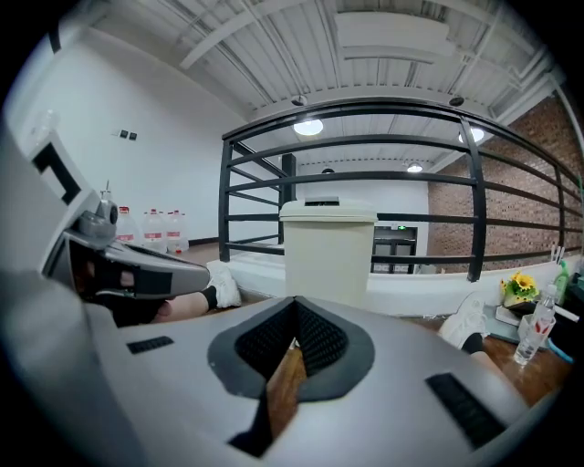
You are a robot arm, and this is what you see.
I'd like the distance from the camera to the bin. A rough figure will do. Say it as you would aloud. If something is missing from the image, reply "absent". twenty-six centimetres
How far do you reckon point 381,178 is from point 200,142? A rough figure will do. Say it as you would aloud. two hundred fifty-nine centimetres
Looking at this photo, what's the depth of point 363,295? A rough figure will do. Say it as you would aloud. twenty-six centimetres
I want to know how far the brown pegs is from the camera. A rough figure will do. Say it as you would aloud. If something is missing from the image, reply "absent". absent
